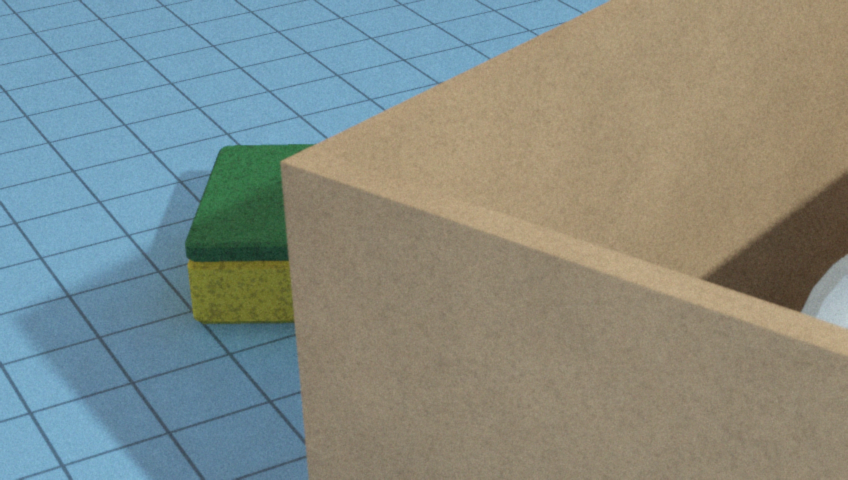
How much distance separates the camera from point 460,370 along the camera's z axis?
0.296 metres

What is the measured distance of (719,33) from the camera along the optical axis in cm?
39.9

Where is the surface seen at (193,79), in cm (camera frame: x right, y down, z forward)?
(-8.8, -6.2, 66.6)

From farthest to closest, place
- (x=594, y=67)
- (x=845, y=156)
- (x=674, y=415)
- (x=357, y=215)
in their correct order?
(x=845, y=156), (x=594, y=67), (x=357, y=215), (x=674, y=415)

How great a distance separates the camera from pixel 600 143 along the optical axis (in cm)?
37.3

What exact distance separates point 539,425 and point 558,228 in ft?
0.290

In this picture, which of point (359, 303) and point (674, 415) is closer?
point (674, 415)

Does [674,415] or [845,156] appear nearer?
[674,415]

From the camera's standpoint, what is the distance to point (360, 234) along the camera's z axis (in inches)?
11.79

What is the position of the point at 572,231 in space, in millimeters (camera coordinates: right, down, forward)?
(32, -2, 374)

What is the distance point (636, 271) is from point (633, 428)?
26 mm

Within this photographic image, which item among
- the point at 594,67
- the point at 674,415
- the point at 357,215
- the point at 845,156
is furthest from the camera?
the point at 845,156

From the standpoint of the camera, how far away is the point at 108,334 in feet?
1.624

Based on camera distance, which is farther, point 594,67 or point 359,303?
point 594,67

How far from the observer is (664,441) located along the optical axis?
0.887ft

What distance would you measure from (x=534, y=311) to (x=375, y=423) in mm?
52

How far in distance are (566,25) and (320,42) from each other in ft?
1.128

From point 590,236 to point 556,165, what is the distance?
25 millimetres

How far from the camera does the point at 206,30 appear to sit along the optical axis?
713 millimetres

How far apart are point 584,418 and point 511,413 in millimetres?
16

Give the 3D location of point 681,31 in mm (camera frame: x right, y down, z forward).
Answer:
(57, -46, 386)

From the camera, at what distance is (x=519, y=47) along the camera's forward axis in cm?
35.0

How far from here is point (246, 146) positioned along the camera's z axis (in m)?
0.542
